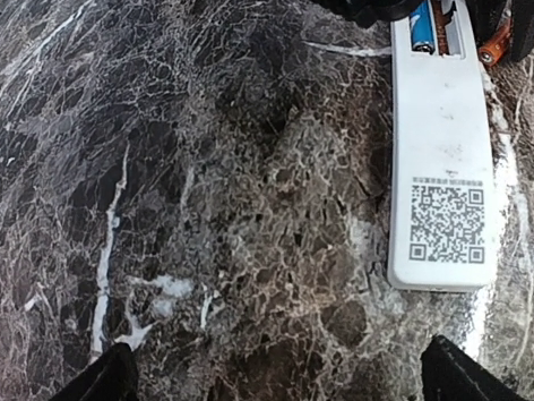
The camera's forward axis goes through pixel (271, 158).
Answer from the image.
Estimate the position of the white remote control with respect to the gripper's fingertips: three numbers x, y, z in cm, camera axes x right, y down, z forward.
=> (5.1, -2.5, 1.9)
